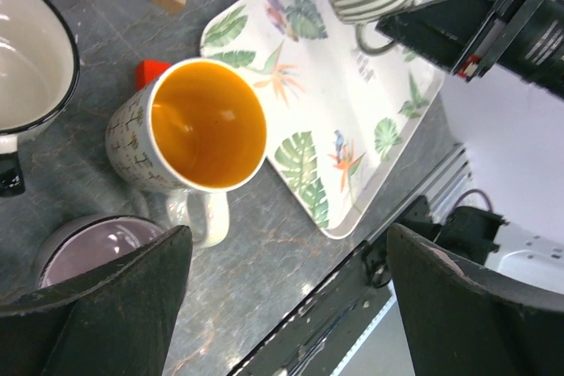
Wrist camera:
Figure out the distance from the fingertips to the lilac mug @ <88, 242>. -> 20.7cm
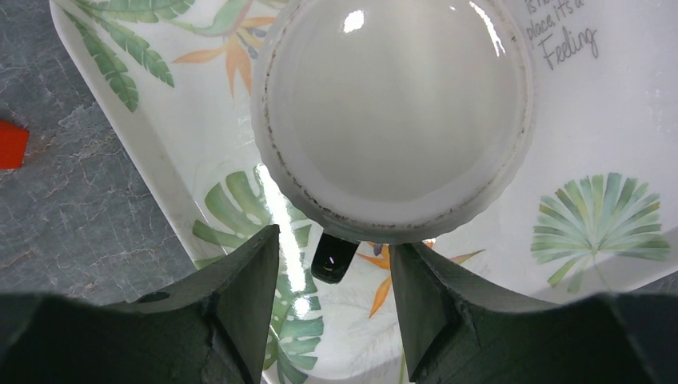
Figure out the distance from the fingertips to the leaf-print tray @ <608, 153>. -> 15.7cm
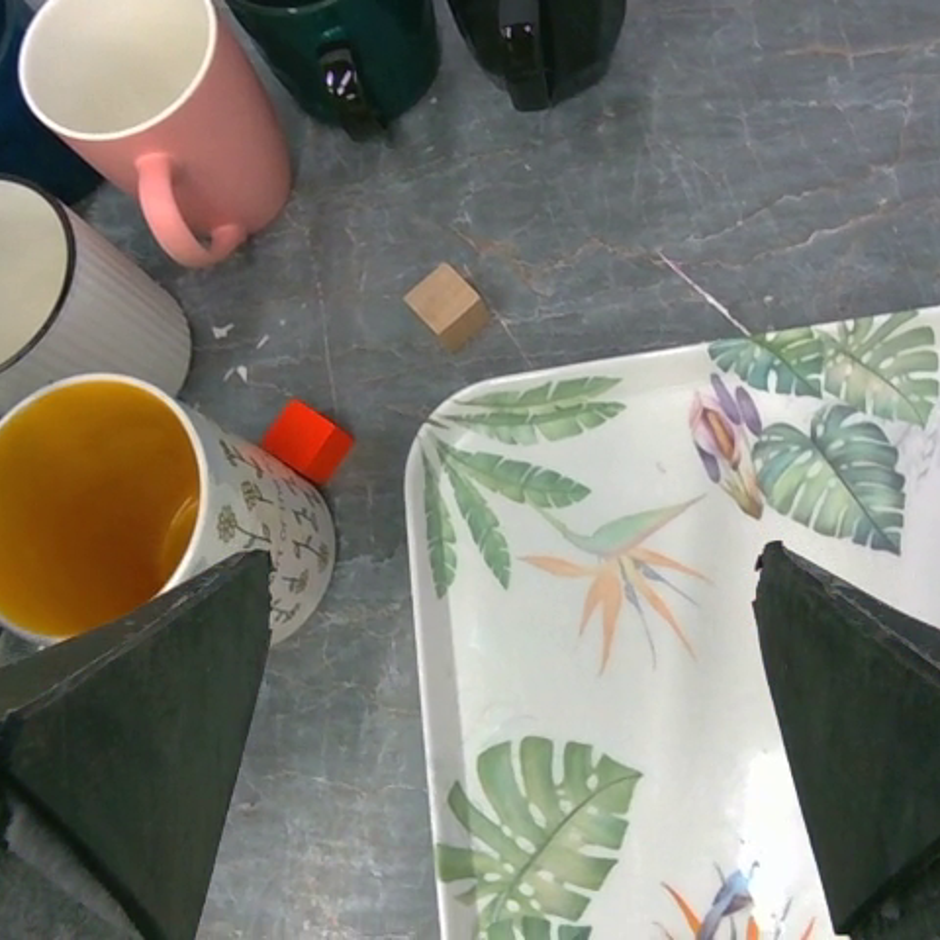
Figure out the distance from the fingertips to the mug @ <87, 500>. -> 23.6cm
